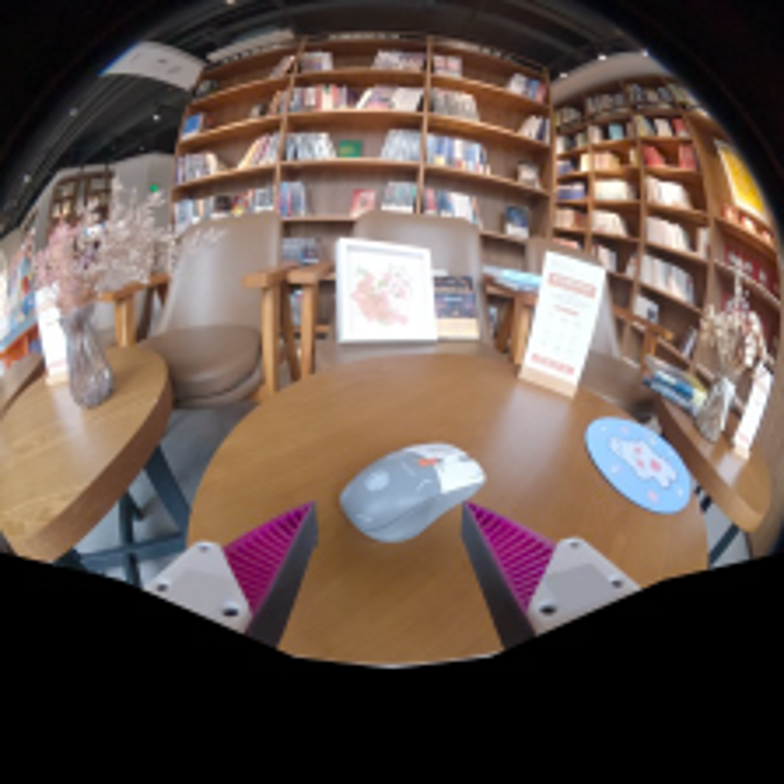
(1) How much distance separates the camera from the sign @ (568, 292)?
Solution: 0.40 m
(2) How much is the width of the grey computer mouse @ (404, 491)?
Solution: 0.06 m
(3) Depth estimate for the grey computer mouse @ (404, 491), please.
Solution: 0.22 m
